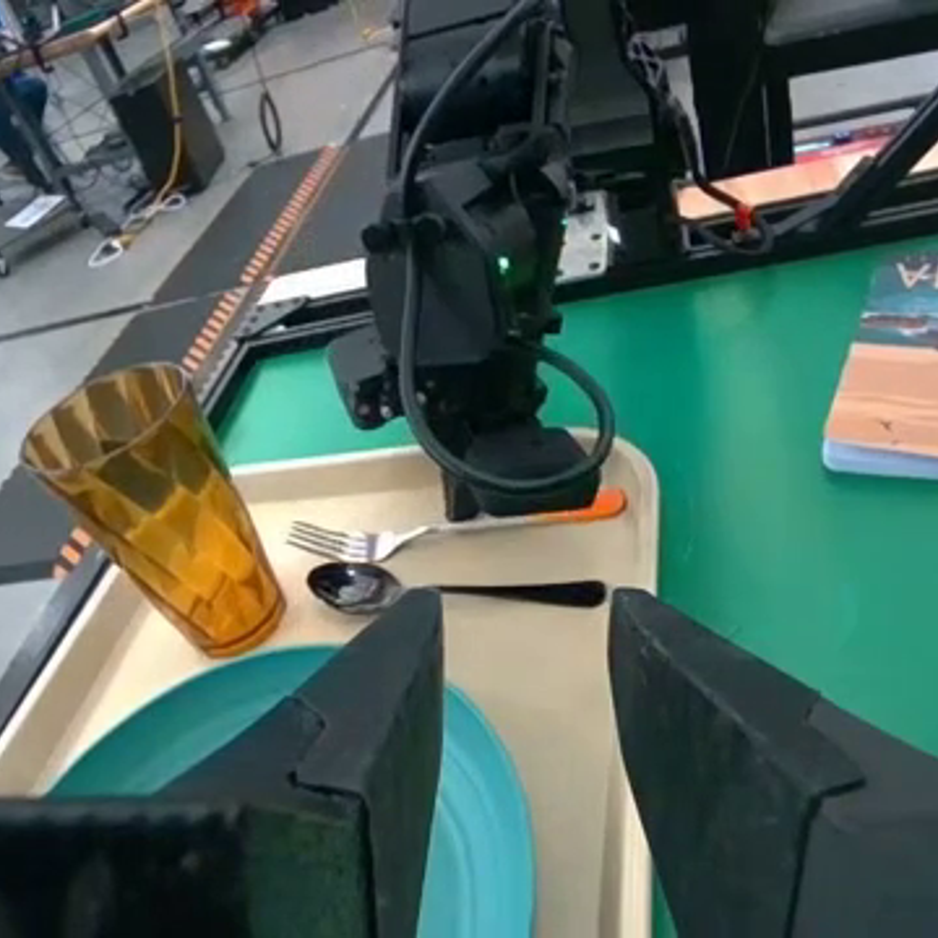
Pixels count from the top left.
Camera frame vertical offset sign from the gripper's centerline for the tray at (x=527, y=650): Down.
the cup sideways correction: Left: 17.4 centimeters.
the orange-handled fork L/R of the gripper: Left.
